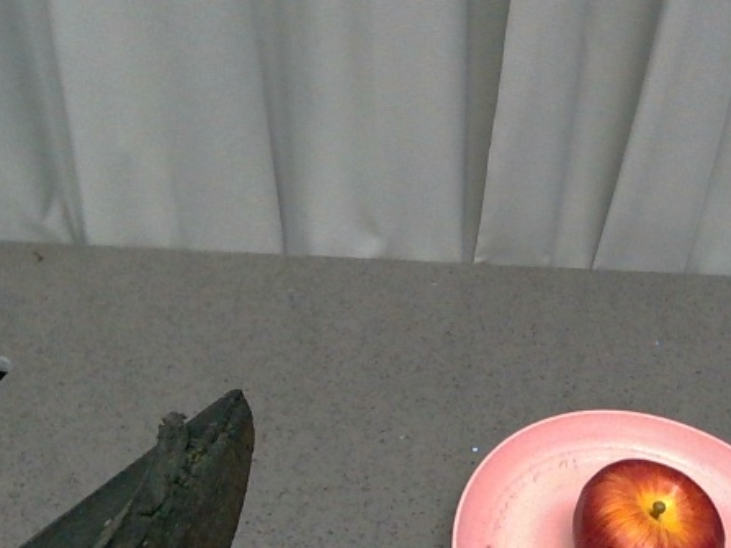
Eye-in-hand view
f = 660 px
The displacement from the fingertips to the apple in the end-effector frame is 0.088 meters to the right, 0.207 meters down and 0.148 meters forward.
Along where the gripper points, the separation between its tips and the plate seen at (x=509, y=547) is 0.190 meters.
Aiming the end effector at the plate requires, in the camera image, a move down.
